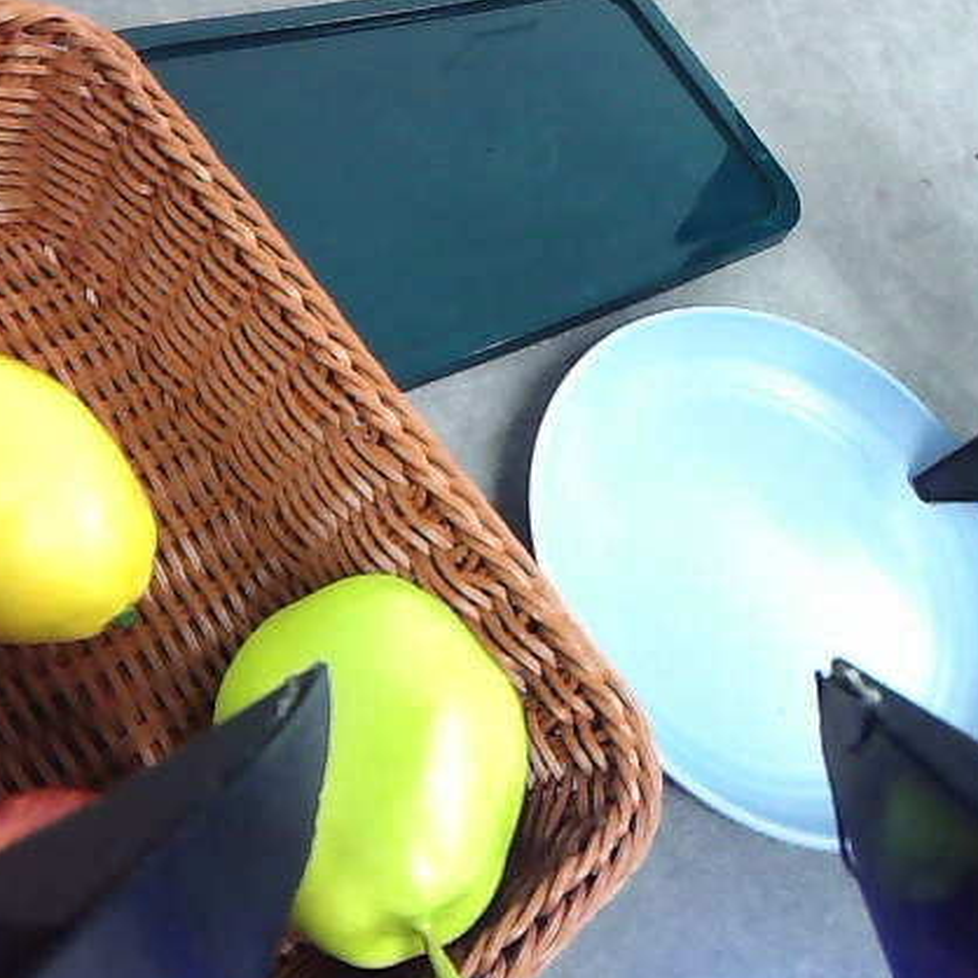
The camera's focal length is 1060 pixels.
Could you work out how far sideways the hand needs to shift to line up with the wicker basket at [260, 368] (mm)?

left by 89

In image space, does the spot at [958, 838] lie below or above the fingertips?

below

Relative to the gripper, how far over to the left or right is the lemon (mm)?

left by 126

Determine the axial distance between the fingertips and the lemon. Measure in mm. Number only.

104

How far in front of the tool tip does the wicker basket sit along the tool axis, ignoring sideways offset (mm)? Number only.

176

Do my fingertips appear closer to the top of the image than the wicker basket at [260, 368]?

no

